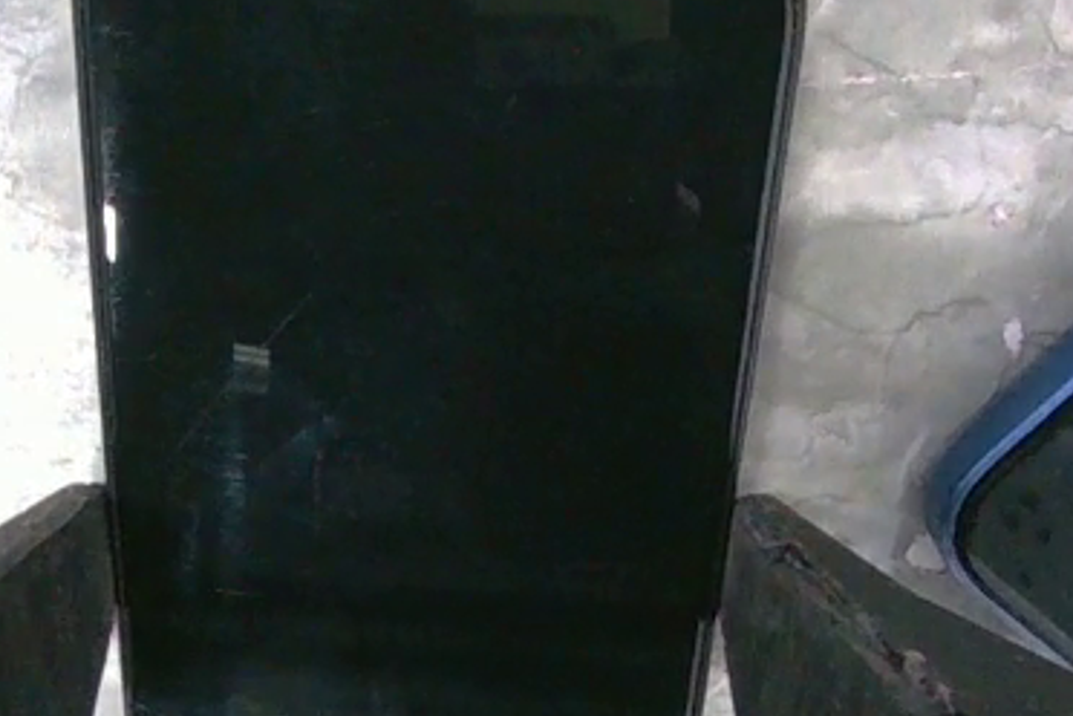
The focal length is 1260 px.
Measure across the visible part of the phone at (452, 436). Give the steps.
Real span ≈ 7.2 cm
Edges: (105, 419), (736, 451)
Apparent span = √((736 - 105)² + (451 - 419)²) = 632 px
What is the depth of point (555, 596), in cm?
15.0
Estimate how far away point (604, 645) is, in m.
0.153
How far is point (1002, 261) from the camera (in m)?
0.141
